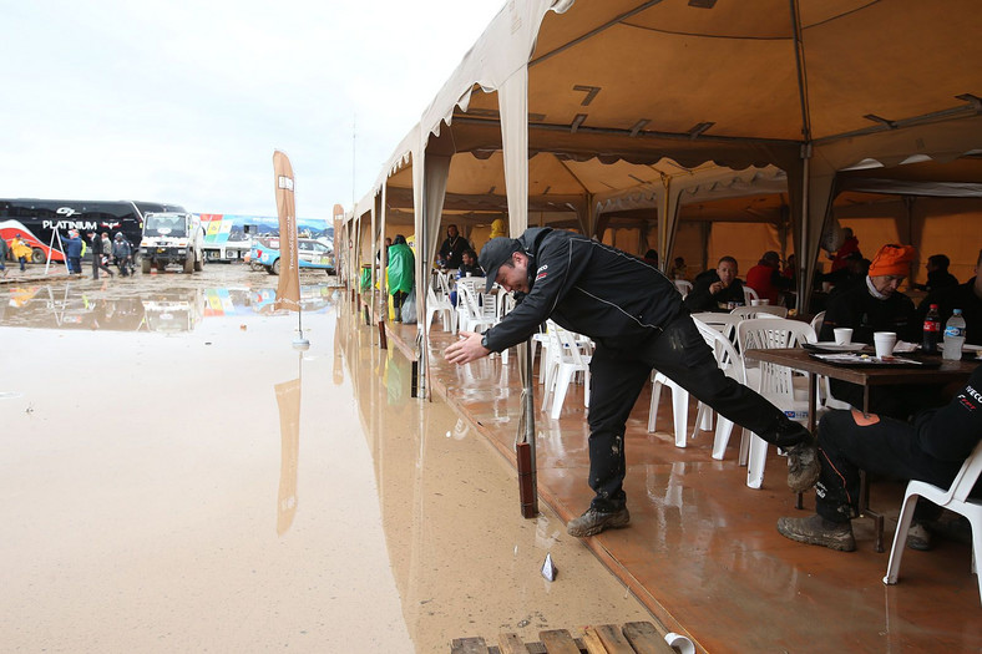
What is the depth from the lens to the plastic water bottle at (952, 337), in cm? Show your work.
Edges: (957, 308), (952, 360)
Actual size across the line of sight ≈ 23.6 cm
Size in the image = sqrt((957 - 952)^2 + (360 - 308)^2) = 52 px
Focal length ≈ 640 px
Depth = focal length * actual size / size in the image = 640 * 23.6 / 52 = 290.5 cm
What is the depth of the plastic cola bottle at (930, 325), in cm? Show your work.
Edges: (934, 303), (930, 353)
Actual size across the line of sight ≈ 24.7 cm
Size in the image = sqrt((934 - 930)^2 + (353 - 303)^2) = 50 px
Depth = focal length * actual size / size in the image = 640 * 24.7 / 50 = 316.2 cm
